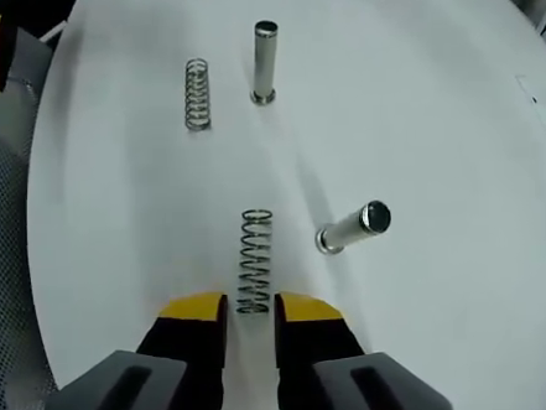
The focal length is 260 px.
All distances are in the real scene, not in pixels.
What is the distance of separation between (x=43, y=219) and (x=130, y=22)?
0.666ft

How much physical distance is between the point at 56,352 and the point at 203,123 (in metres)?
0.18

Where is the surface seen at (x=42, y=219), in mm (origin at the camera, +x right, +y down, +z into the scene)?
(-156, 15, 128)

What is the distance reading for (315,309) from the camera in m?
0.10

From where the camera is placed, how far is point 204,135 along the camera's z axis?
0.15 metres

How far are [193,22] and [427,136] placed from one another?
8.54 inches

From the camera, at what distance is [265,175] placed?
0.15 m

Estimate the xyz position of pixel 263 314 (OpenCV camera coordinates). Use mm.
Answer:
(-4, 56, 126)

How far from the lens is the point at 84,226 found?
5.12 inches

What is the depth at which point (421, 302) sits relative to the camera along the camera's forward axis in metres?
0.13

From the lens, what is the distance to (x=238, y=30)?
18.3 centimetres

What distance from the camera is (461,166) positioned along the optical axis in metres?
0.16

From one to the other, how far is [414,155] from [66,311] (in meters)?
0.25

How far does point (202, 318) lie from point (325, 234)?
7.3 cm

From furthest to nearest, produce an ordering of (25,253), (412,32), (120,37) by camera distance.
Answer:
(412,32), (120,37), (25,253)

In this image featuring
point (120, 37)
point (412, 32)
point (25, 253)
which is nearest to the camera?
point (25, 253)

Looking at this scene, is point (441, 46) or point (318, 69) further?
point (441, 46)

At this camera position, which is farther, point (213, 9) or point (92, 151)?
point (213, 9)

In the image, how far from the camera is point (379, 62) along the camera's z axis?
0.18 m

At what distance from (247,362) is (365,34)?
0.881 feet

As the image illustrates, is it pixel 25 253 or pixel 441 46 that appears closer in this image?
pixel 25 253

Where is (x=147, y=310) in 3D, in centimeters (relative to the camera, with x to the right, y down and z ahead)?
(-6.5, 5.8, 12.1)

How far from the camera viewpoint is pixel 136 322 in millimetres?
119
